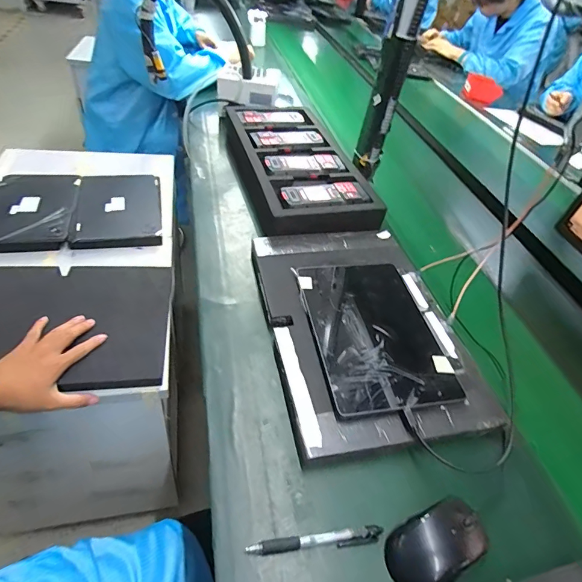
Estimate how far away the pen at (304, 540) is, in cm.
39.2
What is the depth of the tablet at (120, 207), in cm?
89.4
